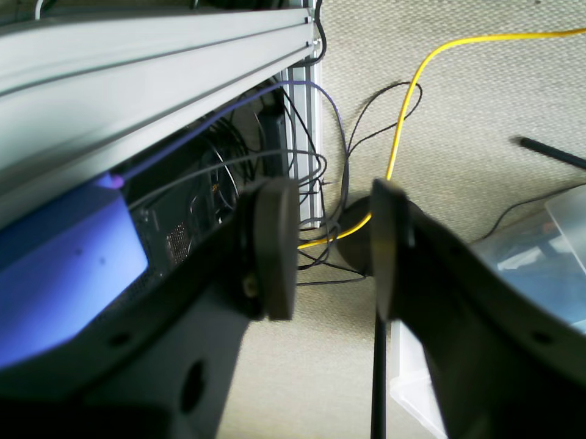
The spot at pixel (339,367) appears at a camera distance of 917mm.
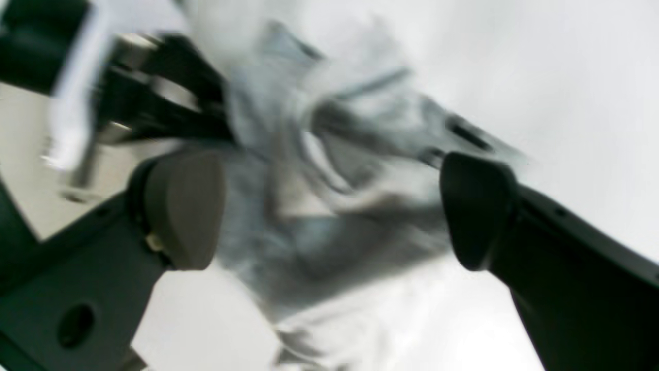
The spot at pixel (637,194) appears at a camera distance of 205mm.
